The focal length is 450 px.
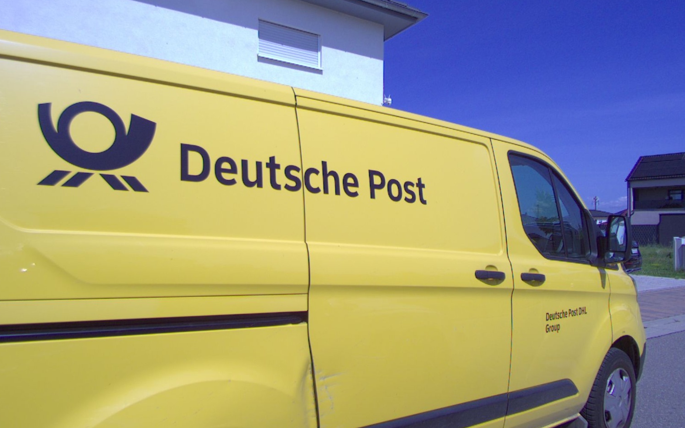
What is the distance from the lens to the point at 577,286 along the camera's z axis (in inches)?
110

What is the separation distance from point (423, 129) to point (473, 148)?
37 cm

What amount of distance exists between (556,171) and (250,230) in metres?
2.23

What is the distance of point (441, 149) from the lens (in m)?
2.24

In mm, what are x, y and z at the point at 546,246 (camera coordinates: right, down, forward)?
(1352, 207, 3057)

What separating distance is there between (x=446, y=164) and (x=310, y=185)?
0.82 m

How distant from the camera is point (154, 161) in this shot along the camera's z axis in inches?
69.3

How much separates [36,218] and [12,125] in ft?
0.96

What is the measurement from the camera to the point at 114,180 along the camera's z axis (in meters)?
1.45

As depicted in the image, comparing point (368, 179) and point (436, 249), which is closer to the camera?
point (368, 179)

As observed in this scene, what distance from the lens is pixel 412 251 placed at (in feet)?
6.48

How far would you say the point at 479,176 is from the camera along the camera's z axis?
93.8 inches

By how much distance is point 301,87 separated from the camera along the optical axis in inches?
66.1

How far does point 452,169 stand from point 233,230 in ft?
4.08

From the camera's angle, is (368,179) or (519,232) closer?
(368,179)

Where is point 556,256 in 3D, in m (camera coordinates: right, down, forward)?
(1.26, 0.24, 2.71)

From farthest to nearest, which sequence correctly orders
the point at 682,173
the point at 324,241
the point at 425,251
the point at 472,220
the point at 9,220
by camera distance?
the point at 682,173
the point at 472,220
the point at 425,251
the point at 324,241
the point at 9,220

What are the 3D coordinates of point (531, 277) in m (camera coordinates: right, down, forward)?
(1.02, 0.33, 2.47)

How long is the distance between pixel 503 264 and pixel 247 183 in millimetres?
1464

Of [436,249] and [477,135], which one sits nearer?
[436,249]

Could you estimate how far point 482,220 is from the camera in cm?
234

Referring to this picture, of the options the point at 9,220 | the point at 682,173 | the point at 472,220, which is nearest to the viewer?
the point at 9,220

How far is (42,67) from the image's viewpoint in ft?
5.16
